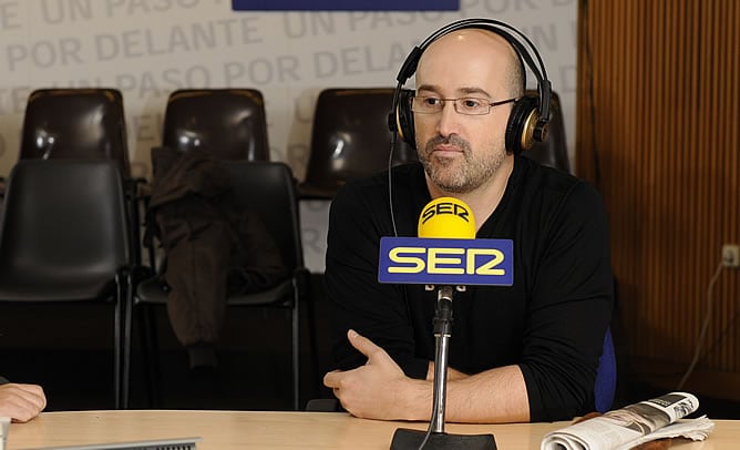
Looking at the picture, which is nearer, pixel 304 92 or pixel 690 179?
pixel 690 179

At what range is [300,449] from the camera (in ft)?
5.37

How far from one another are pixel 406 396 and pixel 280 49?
156 inches

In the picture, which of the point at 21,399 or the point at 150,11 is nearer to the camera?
the point at 21,399

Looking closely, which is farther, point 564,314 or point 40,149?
point 40,149

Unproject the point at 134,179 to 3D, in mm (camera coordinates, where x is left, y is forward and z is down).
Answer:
(1002, 4988, -196)

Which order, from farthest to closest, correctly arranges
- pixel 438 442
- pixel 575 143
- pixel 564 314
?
pixel 575 143 → pixel 564 314 → pixel 438 442

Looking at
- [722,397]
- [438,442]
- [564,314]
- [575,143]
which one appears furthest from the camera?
[575,143]

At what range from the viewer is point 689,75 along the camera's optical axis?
470 centimetres

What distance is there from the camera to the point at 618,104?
16.7 feet

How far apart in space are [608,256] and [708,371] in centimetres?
263

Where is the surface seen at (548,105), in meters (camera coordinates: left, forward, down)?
(-0.31, 2.05, -0.21)

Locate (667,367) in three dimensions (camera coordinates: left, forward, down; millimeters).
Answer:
(-1211, 4770, 579)

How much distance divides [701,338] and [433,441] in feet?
10.7

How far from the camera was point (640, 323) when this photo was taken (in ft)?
16.2

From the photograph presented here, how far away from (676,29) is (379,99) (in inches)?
50.4

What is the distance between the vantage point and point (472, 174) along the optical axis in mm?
2102

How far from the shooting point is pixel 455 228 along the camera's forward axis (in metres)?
1.52

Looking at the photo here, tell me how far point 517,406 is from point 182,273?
2276 millimetres

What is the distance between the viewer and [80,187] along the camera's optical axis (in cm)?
424

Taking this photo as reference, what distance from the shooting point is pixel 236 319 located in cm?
520

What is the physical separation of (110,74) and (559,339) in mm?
4000

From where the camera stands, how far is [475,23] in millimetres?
2111
